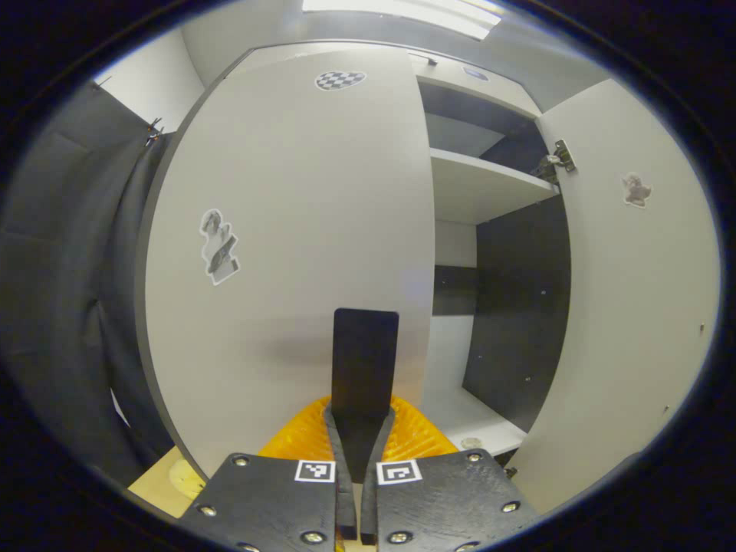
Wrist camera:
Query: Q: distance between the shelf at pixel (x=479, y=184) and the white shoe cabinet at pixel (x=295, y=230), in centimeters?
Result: 27.8 cm
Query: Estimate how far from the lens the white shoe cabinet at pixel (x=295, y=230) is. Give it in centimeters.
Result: 15.1 cm
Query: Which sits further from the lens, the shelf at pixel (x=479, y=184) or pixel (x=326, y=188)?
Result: the shelf at pixel (x=479, y=184)
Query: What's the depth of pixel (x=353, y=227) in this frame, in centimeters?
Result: 15.7 cm
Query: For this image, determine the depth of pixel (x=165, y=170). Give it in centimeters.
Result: 13.5 cm
